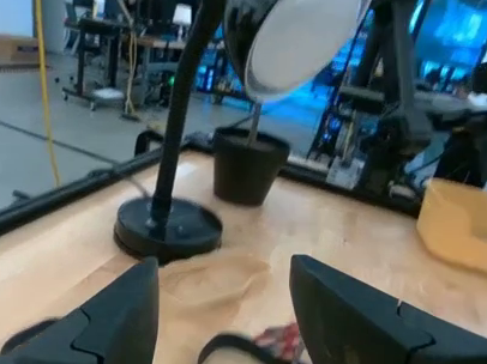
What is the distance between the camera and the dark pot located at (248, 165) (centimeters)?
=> 55.0 centimeters
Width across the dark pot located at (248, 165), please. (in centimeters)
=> 9.1 centimeters
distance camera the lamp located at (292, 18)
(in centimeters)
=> 27.1 centimeters
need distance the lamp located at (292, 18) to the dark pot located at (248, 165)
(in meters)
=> 0.290 meters
